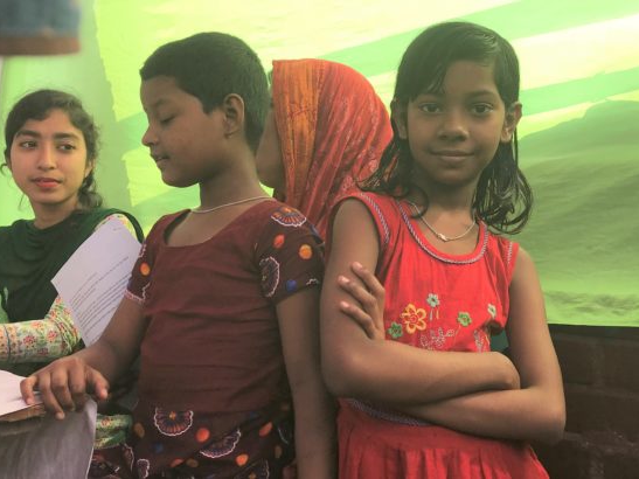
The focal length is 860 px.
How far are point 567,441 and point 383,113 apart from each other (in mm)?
597

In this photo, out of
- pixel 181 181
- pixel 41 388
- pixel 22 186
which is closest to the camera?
pixel 41 388

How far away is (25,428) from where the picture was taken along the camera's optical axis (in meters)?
0.95

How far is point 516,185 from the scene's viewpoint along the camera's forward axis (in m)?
1.21

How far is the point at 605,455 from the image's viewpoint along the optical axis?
1293 mm

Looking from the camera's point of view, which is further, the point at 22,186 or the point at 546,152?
the point at 22,186

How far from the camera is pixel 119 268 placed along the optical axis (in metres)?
1.38

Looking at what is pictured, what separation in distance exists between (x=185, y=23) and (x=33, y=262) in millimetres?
569

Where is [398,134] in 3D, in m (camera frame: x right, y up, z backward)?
(0.11, 0.14, -1.18)

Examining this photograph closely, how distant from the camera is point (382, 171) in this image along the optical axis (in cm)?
120

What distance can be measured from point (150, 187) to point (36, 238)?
11.5 inches

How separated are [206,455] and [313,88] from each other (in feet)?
1.97

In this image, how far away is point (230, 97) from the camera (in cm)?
122

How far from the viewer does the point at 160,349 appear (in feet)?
3.74

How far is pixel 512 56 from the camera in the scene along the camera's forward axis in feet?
3.67

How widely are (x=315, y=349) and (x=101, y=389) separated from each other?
264 millimetres

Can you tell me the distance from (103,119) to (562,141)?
105 centimetres

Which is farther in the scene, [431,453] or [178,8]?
[178,8]

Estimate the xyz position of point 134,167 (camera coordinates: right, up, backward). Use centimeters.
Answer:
(-40, 16, -187)

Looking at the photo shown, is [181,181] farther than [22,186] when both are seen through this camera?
No

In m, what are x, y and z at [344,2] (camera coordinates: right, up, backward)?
(0.04, 0.41, -1.50)

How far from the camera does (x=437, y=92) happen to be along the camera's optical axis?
1.08 m

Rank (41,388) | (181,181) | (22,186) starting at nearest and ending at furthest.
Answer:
(41,388) → (181,181) → (22,186)
